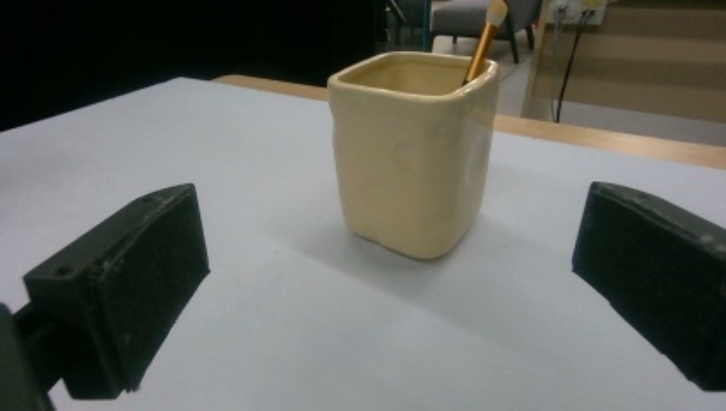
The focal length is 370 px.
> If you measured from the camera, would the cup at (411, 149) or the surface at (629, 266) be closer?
surface at (629, 266)
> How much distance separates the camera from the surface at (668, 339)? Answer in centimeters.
6.9
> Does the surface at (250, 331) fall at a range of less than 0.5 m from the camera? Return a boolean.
True
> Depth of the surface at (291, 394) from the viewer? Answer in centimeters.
17.6
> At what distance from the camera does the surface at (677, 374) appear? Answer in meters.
0.171
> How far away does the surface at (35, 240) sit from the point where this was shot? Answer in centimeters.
29.3
